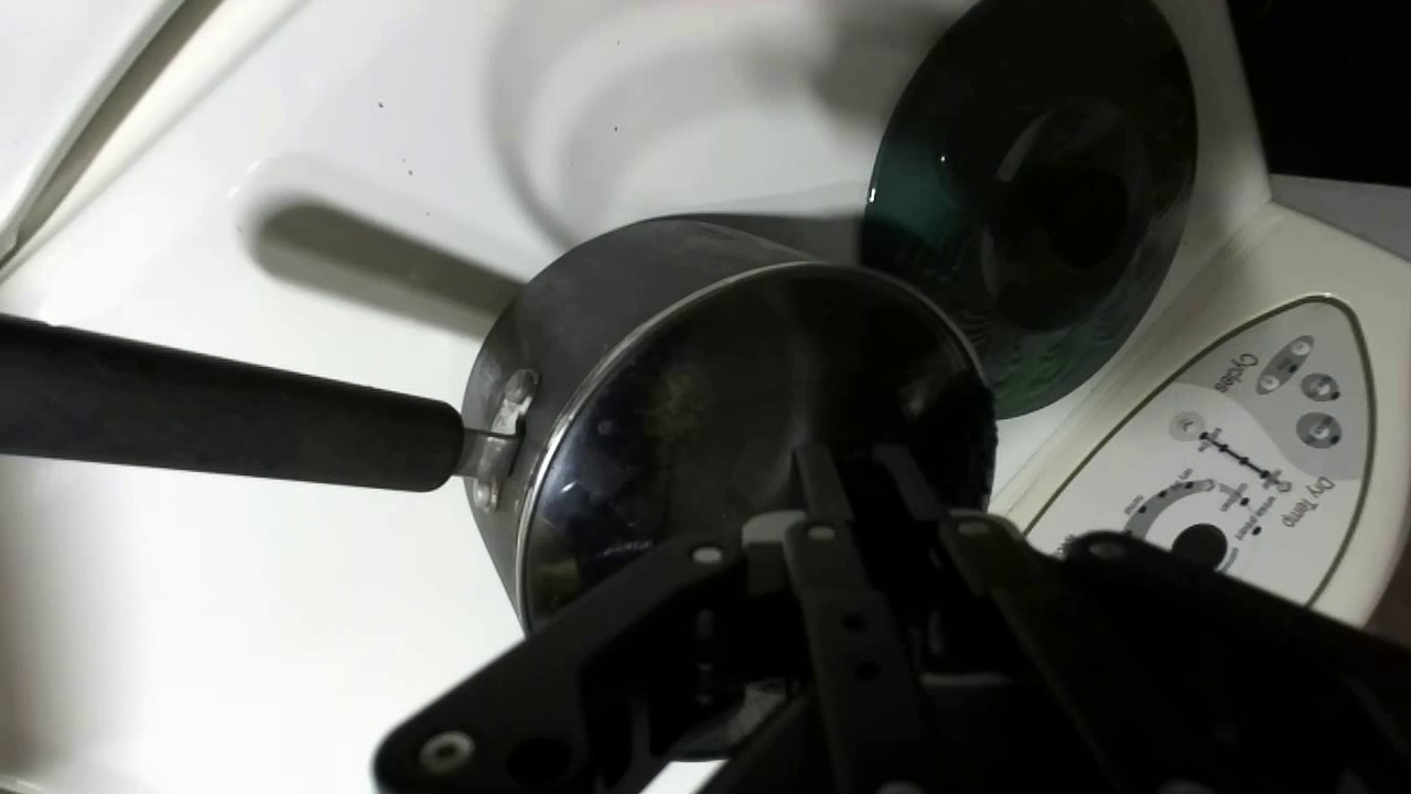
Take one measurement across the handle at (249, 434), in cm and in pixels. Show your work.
Real span ≈ 2.7 cm
Edge pixels: (243, 475), (261, 367)
Span in the image = √((261 − 243)² + (475 − 367)²) = 109 px
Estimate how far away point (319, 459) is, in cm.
20.4
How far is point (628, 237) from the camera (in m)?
0.328
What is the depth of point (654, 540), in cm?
25.1
